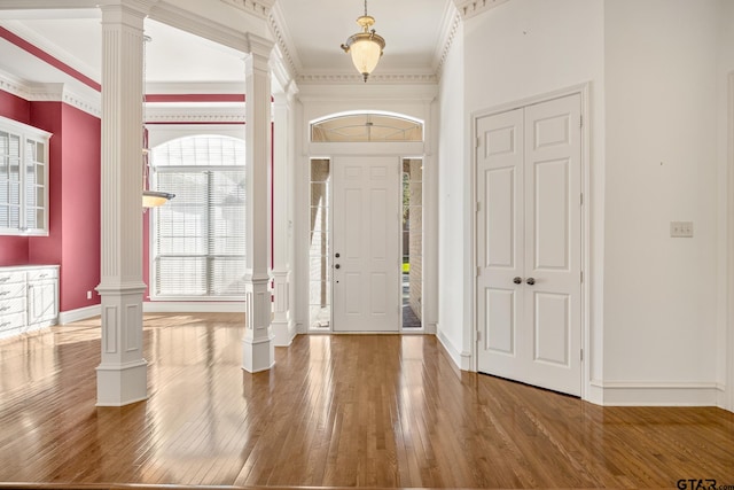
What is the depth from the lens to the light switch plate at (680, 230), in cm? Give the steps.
Edges: (669, 229), (693, 229)
True span across the line of sight: about 18.7 cm
Span in pixels = 693 - 669 = 24 px
Focal length: about 430 px
Depth = focal length * true span / span in pixels = 430 * 18.7 / 24 = 335.0 cm
